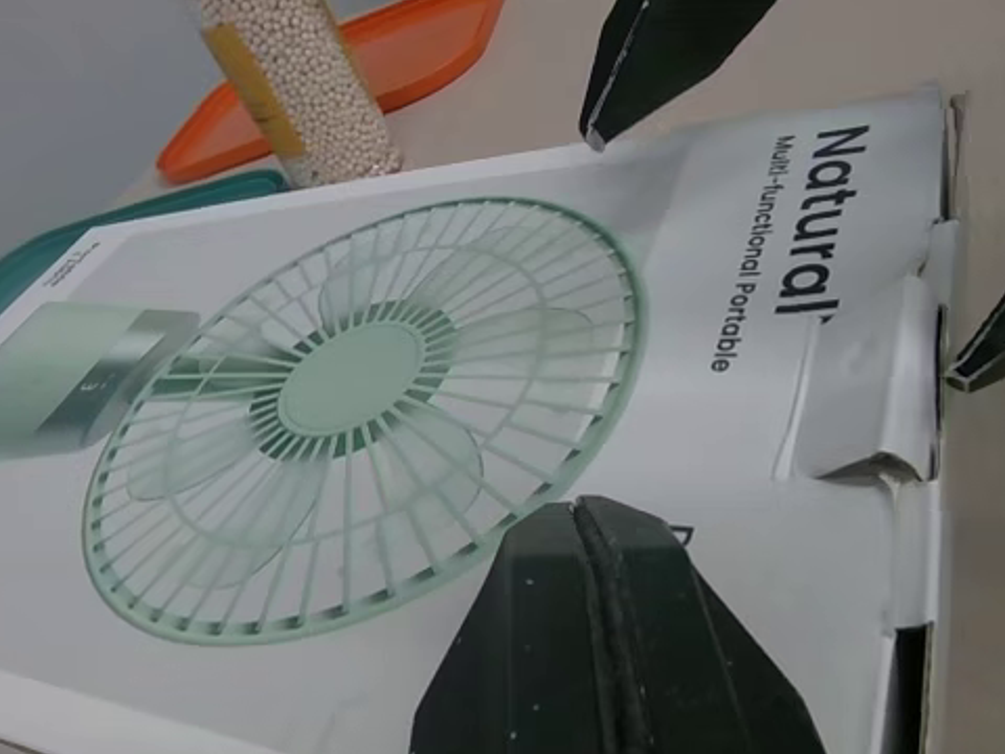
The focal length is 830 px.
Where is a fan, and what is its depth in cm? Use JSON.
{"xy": [417, 382], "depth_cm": 14.7}
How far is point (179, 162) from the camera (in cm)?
54.9
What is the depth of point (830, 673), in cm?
8.9
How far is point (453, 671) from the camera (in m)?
0.072
